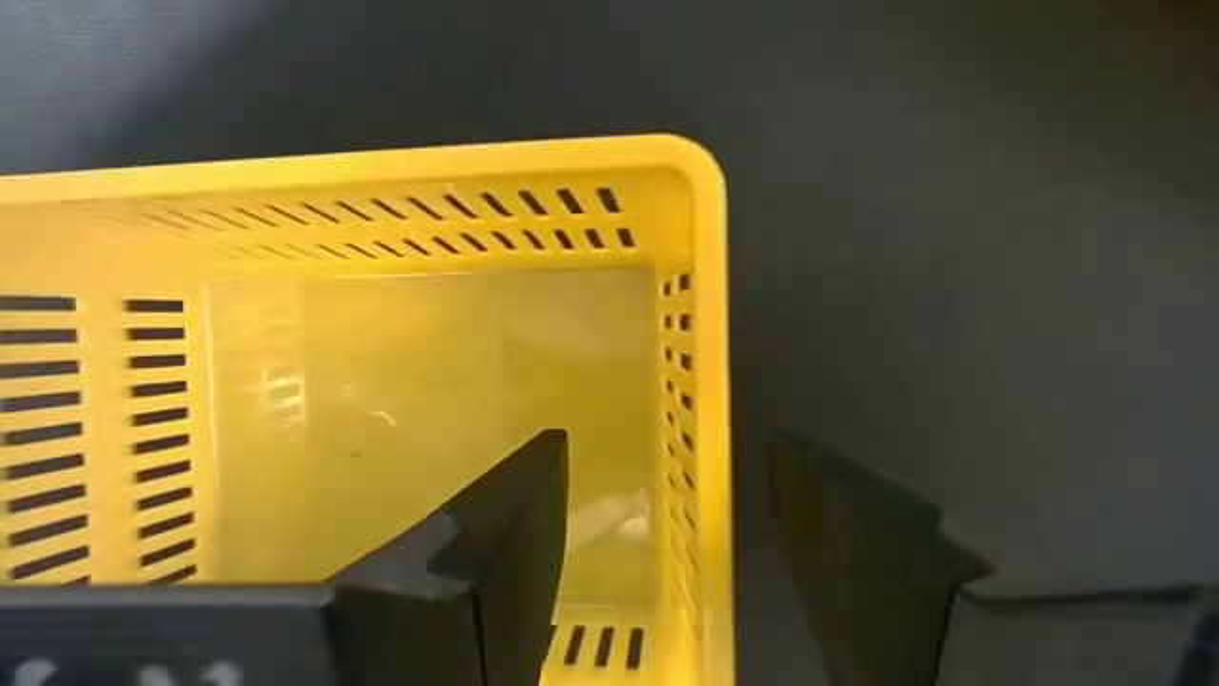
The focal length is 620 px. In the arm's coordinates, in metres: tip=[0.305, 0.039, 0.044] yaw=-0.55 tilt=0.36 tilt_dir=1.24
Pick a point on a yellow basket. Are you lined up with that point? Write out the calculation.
Yellow basket: pixel (360, 382)
Going straight down, the gripper lands at: (671, 429)
Offset right in the picture ≈ -0.086 m
Offset up in the picture ≈ 0.010 m
Picture right, in the arm's axes = (cos(yaw), sin(yaw)) = (cos(-0.55), sin(-0.55)) = (0.853, -0.523)
Picture up, in the arm's axes = (-sin(yaw), cos(yaw)) = (0.523, 0.853)
Move = offset right * picture right + offset up * picture up = -0.086 * (0.853, -0.523) + 0.010 * (0.523, 0.853) = (-0.068, 0.054) m
Target = tip + move = (0.305, 0.039) + (-0.068, 0.054) = (0.237, 0.093) m
Length of the move = sqrt((-0.068)^2 + 0.054^2) = 0.087 m
Lined up (within 0.02 m)? 0.087 >= 0.02, so no
